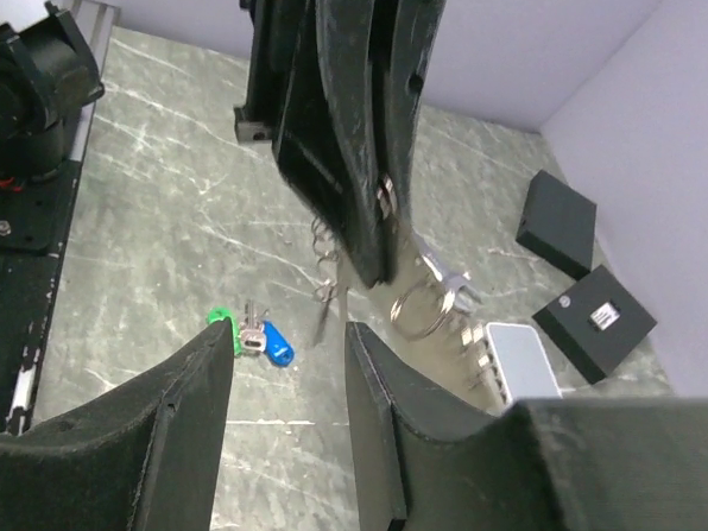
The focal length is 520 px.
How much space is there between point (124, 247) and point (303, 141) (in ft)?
0.978

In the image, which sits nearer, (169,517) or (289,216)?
(169,517)

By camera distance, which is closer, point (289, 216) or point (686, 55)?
point (289, 216)

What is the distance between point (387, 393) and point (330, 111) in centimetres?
13.4

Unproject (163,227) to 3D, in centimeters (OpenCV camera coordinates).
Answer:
(-18.5, -3.7, 48.4)

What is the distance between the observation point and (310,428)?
433mm

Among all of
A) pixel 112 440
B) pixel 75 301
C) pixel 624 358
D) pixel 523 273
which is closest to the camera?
pixel 112 440

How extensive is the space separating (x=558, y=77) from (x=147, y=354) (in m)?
0.764

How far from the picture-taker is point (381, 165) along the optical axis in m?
0.209

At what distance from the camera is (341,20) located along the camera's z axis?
0.597 ft

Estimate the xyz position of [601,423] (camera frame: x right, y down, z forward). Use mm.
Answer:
(16, 10, 35)

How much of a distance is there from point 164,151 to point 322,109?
385mm

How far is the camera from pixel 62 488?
4.7cm

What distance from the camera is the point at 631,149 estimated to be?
30.64 inches

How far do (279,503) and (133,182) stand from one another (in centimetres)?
33.2

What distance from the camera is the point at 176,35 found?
26.29 inches

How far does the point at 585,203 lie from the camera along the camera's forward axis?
30.94 inches

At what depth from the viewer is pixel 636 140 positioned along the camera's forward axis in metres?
0.773

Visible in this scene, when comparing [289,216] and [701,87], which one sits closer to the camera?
[289,216]

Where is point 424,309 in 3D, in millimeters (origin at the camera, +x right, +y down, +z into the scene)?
(25, 16, 188)

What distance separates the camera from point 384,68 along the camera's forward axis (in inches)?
7.79

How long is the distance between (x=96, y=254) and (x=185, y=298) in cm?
8.8

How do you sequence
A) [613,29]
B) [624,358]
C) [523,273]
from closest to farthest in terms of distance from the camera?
[624,358] → [523,273] → [613,29]
